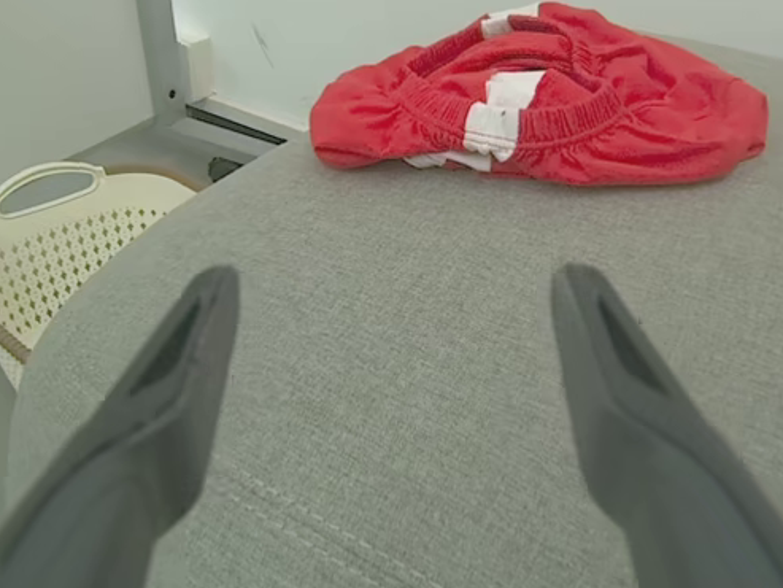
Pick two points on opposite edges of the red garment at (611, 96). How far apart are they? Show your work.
True size ≈ 22.2 cm
Endpoints: (340, 77), (766, 107)
Apparent size = sqrt((766 - 340)^2 + (107 - 77)^2) = 427 px
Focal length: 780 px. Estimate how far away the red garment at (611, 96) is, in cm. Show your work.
Depth = focal length * true size / apparent size = 780 * 22.2 / 427 = 40.6 cm
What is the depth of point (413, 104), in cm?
37.8
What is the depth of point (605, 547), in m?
0.23
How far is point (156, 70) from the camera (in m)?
1.00
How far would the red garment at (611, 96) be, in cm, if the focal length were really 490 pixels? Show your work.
Depth = focal length * true size / apparent size = 490 * 22.2 / 427 = 25.5 cm
